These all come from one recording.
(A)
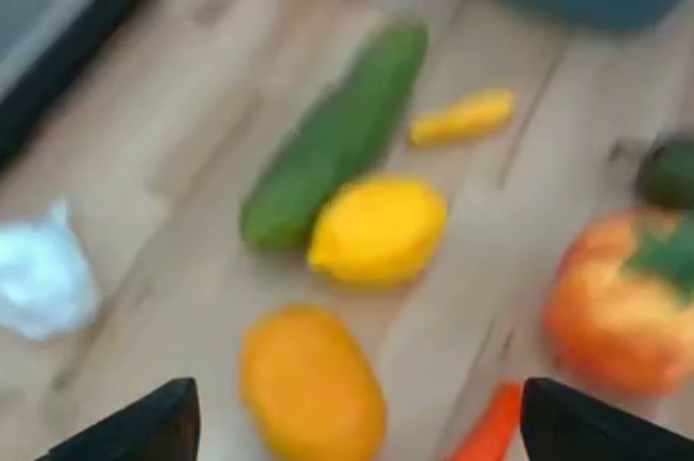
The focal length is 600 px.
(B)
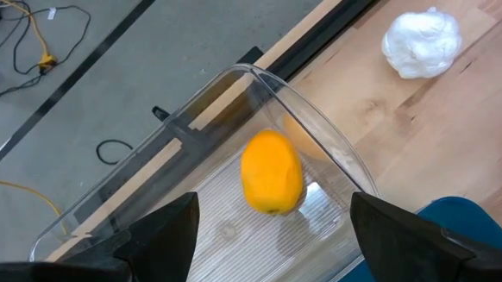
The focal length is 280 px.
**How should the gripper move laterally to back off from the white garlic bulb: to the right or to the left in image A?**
right

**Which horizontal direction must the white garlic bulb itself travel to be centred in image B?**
left

